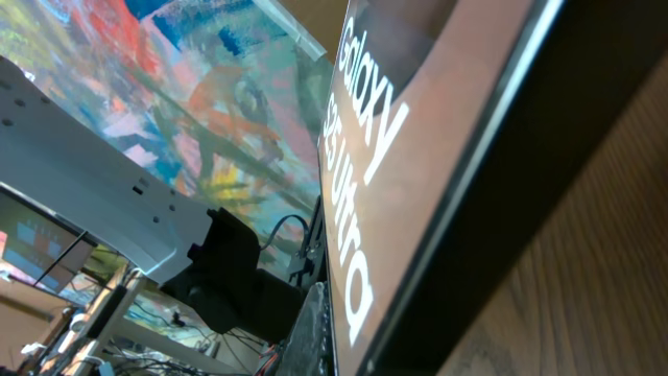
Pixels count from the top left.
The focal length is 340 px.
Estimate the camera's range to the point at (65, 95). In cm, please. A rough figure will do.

104 centimeters.

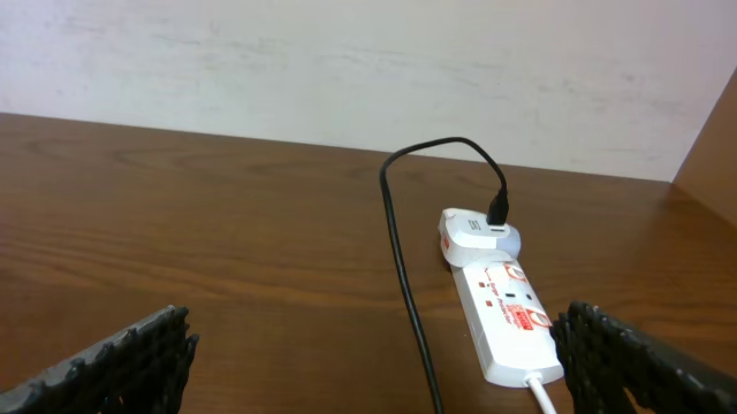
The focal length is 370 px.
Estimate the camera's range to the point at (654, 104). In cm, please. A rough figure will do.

59 centimeters.

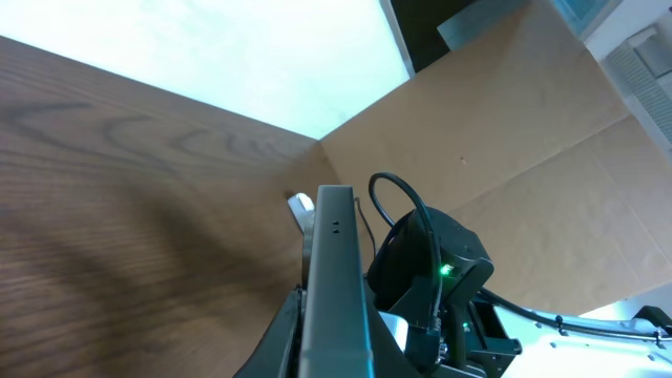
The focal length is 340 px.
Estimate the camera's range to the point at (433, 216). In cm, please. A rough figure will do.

27 centimeters.

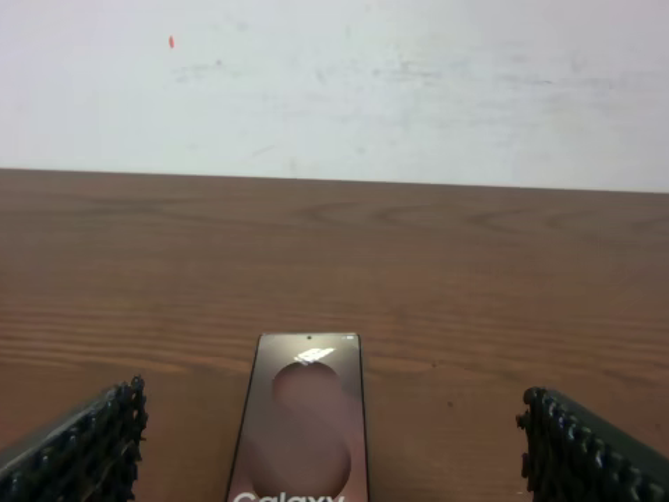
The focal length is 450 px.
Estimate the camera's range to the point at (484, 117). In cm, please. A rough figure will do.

57 centimeters.

